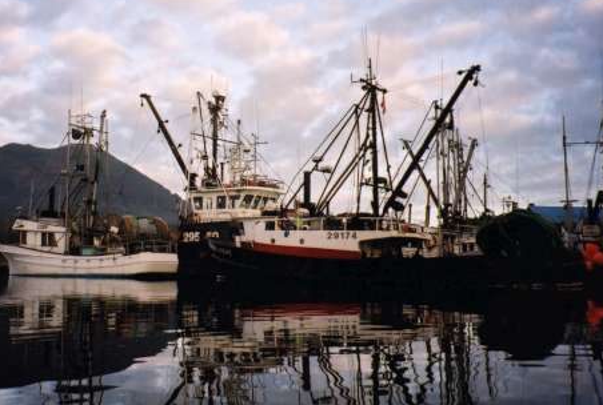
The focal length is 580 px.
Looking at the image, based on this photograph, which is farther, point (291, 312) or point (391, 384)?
point (291, 312)

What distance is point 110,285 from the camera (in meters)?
40.6

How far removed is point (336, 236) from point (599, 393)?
30.6 metres

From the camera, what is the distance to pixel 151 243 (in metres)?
59.9

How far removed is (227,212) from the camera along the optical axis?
45737 mm

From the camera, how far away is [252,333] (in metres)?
15.0

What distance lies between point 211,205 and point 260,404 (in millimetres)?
39918

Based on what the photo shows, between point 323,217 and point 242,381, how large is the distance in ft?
99.8

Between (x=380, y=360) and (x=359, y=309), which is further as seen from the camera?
(x=359, y=309)

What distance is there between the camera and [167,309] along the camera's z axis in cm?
2229

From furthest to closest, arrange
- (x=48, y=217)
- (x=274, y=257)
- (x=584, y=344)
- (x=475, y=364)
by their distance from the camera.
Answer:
(x=48, y=217)
(x=274, y=257)
(x=584, y=344)
(x=475, y=364)

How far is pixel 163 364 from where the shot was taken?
35.1 ft

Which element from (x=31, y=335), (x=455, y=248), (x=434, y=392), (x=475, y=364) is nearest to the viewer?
(x=434, y=392)

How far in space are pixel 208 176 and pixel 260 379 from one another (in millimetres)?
44155

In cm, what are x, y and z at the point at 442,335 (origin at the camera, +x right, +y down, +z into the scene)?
(341, 323, 1426)

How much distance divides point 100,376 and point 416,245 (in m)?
32.7

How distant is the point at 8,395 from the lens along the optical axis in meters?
8.17

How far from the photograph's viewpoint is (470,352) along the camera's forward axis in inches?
456

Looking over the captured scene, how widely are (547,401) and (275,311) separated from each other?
1440 centimetres

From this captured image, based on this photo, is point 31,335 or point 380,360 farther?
point 31,335

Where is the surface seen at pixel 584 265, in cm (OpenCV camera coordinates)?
(1374, 309, 2891)

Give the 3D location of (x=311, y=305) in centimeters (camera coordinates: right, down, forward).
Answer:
(39, 423, 2365)

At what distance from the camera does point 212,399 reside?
7960 mm
